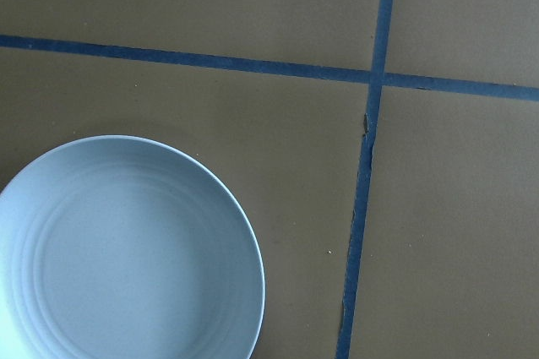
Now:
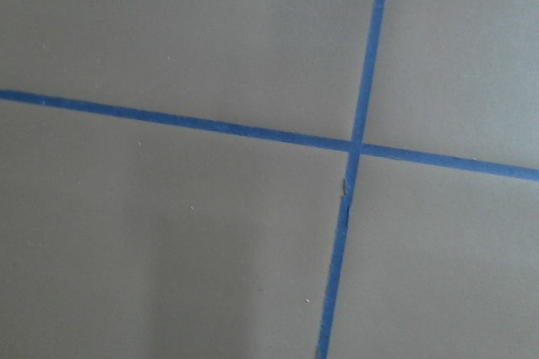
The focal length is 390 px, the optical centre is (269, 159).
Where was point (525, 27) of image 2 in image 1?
out of view
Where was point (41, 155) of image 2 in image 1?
[30, 103]
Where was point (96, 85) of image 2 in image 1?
[85, 24]
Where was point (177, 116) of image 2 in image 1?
[175, 54]
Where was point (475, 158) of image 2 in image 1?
[515, 83]
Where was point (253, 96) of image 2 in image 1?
[259, 26]
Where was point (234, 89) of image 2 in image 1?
[237, 19]
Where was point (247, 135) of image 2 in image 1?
[253, 70]
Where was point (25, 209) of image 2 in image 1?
[16, 163]
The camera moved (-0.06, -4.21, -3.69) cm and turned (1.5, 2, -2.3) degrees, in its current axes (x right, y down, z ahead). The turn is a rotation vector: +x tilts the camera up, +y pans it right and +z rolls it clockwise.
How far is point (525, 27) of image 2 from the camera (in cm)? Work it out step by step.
Same point in image 1: out of view, so can't triangulate
Depth ≈ 34.4 cm
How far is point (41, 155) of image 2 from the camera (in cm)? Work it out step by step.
Same point in image 1: (30, 103)
Lens distortion: small
With the camera's turn undone = (30, 103) rotated by (-1.5, -2, 2.3) degrees = (14, 102)
Parallax in y = 102 − 155 = -53 px
Pixels from centre = 102 − 159 = -57 px
Depth = (focal length × move down − pixels from centre × move ahead) ÷ parallax = (390 × (-4.21) − (-57) × (-3.69)) ÷ (-53) = (-1641.9 − 210.33) ÷ (-53) = -1852.23 ÷ (-53) = 34.9 cm
